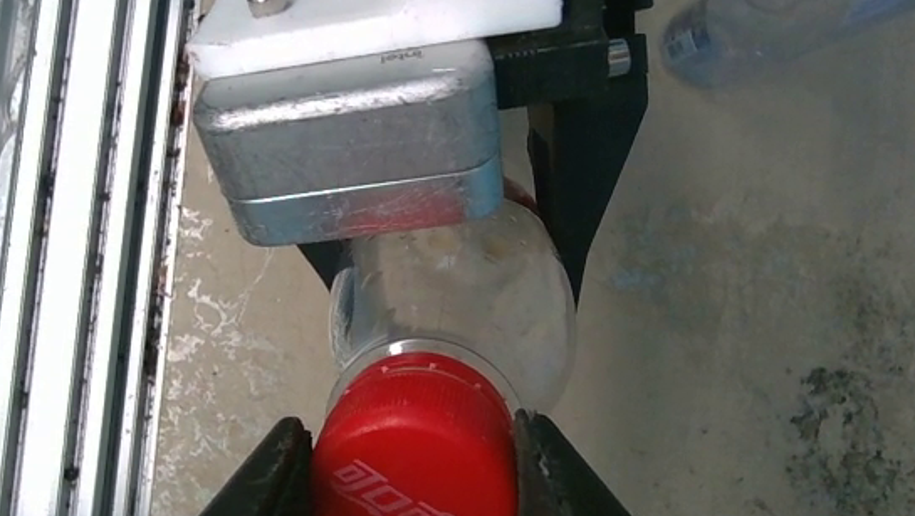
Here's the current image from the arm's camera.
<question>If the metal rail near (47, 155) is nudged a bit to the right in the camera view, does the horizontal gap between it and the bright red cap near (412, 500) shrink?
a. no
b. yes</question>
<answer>b. yes</answer>
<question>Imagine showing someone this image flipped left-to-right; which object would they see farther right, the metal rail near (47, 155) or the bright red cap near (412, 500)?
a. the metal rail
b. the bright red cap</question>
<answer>a. the metal rail</answer>
